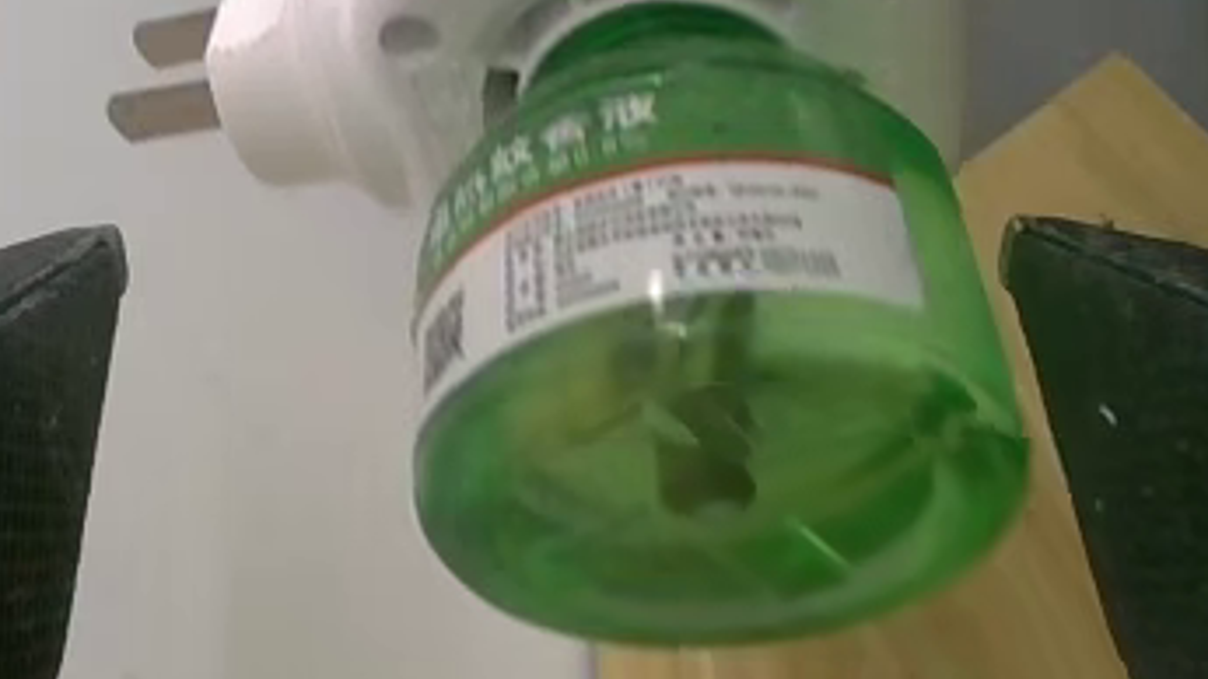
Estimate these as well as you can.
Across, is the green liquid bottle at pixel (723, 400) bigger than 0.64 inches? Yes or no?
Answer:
yes
